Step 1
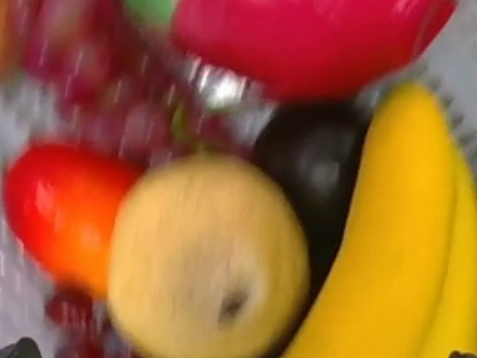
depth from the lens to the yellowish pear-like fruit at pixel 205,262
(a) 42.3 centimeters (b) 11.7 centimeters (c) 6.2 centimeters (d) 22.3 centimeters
(d)
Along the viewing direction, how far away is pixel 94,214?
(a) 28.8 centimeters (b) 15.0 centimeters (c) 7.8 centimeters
(a)
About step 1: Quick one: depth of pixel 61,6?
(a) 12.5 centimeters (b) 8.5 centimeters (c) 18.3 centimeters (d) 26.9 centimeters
(d)
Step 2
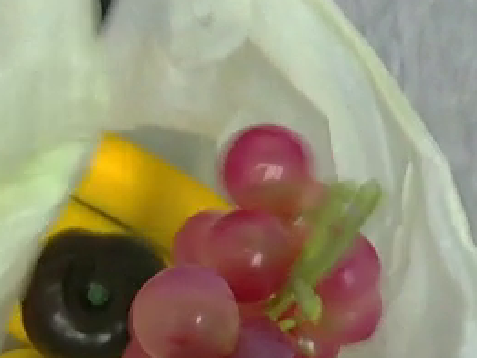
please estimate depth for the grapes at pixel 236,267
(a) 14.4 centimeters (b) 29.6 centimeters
(a)
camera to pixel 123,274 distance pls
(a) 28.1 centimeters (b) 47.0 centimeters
(a)
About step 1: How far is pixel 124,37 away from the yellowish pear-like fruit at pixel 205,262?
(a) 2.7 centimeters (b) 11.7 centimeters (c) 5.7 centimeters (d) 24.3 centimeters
(b)
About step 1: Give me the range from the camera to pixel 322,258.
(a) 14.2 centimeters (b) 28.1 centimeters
(b)
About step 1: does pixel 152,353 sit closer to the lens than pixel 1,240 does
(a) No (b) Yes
(b)
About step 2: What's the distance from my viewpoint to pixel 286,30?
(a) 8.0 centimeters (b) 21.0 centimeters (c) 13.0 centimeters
(b)
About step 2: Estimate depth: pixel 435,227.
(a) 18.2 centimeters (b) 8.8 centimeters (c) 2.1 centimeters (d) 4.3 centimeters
(a)
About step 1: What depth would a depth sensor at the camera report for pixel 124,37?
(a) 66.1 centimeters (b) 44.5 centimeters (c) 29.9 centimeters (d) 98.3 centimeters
(c)
